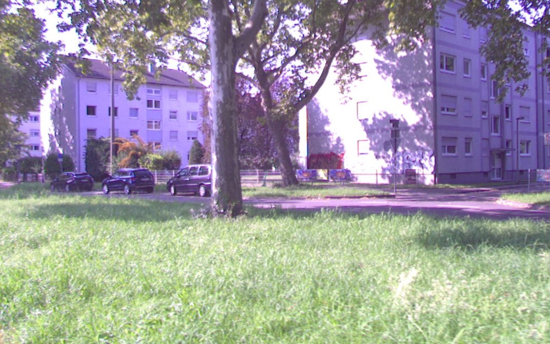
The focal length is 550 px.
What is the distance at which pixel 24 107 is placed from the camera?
6090 cm

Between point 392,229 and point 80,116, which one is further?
point 80,116

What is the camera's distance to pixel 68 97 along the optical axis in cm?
7015

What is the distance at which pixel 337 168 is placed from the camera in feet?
135

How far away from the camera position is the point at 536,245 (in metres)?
7.36

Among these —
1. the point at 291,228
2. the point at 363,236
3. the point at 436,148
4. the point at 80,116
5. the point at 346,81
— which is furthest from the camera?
the point at 80,116

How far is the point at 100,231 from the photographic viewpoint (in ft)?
30.5

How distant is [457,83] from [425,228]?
104 feet

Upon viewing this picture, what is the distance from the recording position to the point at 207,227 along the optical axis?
33.9 ft

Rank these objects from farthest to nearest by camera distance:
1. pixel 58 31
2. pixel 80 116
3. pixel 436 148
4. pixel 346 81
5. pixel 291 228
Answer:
pixel 80 116 → pixel 346 81 → pixel 436 148 → pixel 58 31 → pixel 291 228

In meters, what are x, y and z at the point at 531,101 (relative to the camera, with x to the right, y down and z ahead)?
(21.73, -5.81, 44.35)

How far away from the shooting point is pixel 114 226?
10.6 m

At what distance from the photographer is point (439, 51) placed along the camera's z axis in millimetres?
35184

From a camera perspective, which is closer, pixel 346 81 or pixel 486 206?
pixel 486 206

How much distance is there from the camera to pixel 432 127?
34767 millimetres

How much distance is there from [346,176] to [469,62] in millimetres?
12928

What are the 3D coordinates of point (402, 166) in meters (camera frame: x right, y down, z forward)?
(8.70, -0.34, 36.64)

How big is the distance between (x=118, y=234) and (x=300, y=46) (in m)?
21.2

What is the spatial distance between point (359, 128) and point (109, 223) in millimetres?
30266

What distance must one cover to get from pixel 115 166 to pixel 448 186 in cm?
3191

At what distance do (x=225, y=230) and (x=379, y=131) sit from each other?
99.2 ft

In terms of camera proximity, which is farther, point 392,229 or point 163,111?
point 163,111

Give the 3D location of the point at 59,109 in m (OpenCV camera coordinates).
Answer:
(-27.17, -7.81, 72.64)
